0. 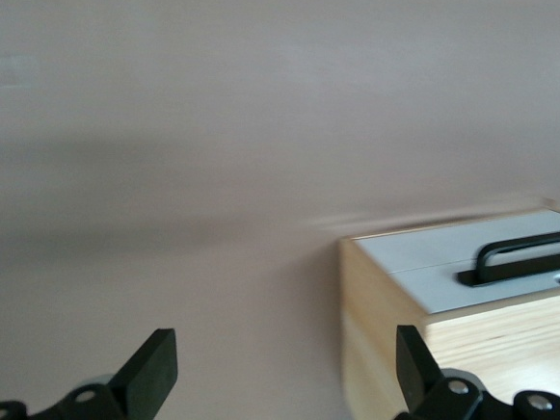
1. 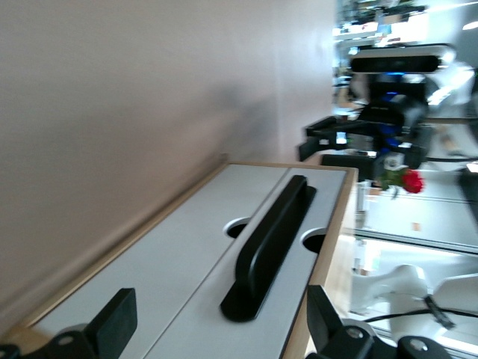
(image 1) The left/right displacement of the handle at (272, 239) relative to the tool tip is 39 mm right.
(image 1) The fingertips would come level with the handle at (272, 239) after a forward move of 96 mm.
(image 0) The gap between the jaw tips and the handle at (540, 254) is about 343 mm.
